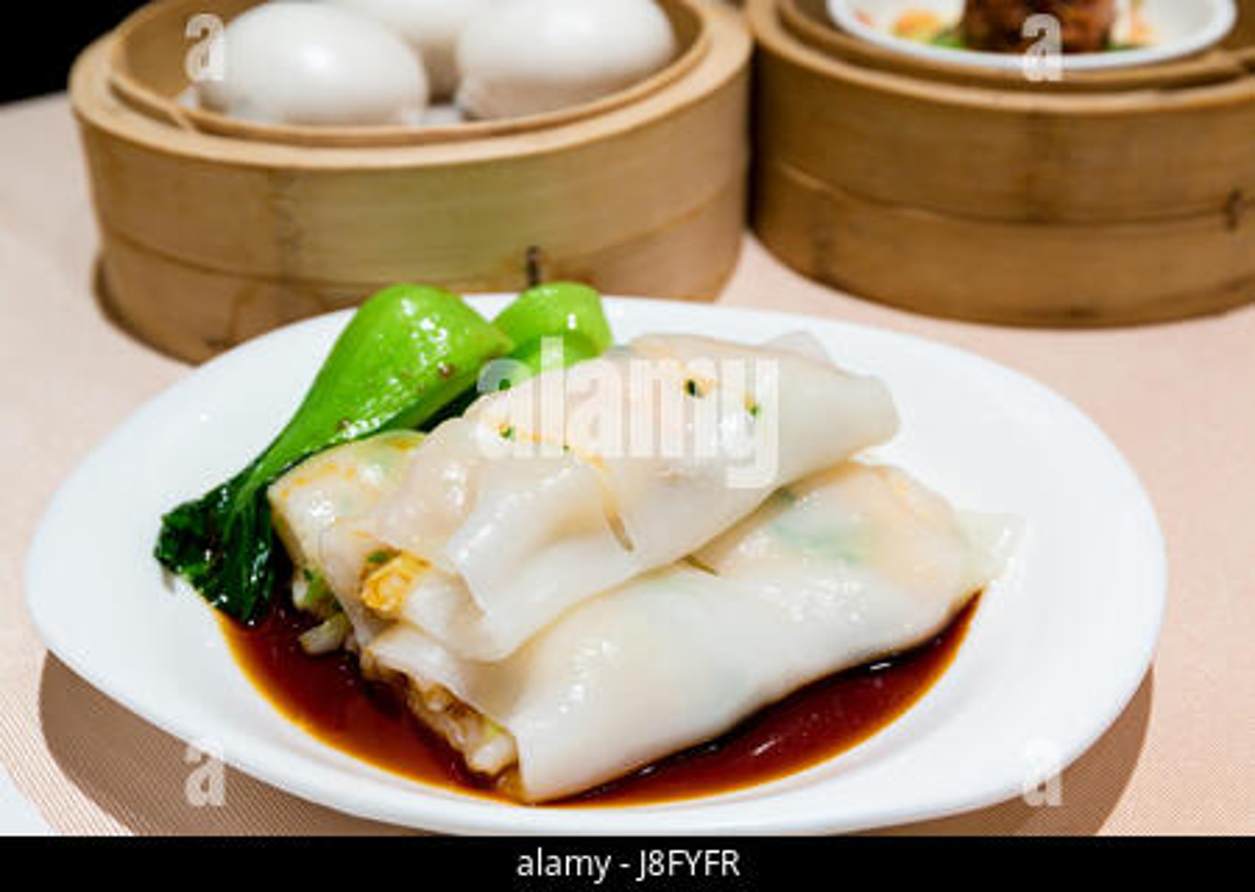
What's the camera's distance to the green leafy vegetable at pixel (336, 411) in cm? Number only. 46.6
